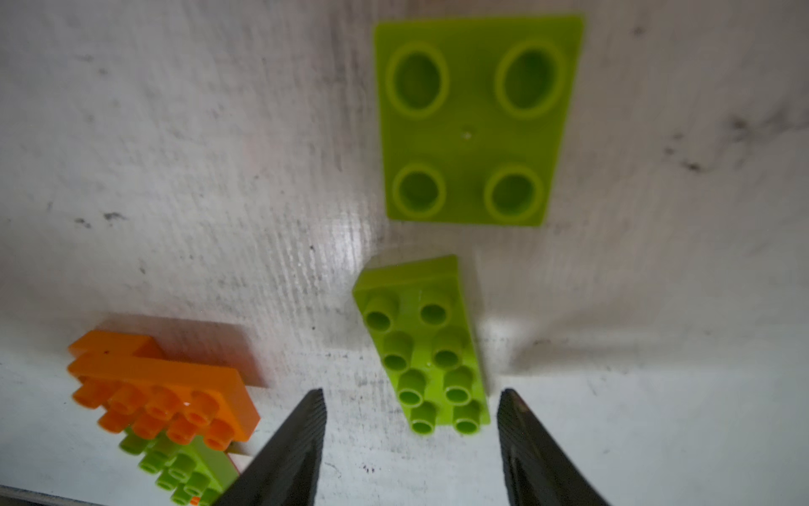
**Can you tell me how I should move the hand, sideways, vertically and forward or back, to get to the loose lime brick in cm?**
right: 0.6cm, then up: 2.4cm, then forward: 0.4cm

